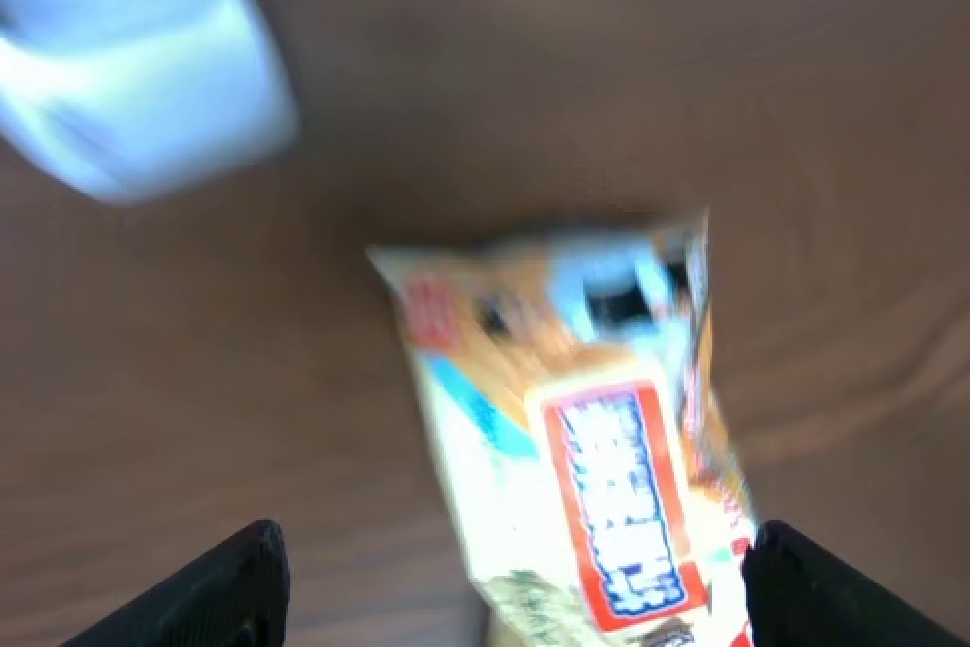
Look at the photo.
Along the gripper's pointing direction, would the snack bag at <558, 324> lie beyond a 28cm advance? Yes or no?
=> No.
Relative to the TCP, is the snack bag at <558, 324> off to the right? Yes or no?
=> Yes.
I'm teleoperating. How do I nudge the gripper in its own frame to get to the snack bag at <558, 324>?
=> 1.7cm to the right; 3.0cm down; 14.5cm forward.
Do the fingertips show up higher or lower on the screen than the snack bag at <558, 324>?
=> Lower.
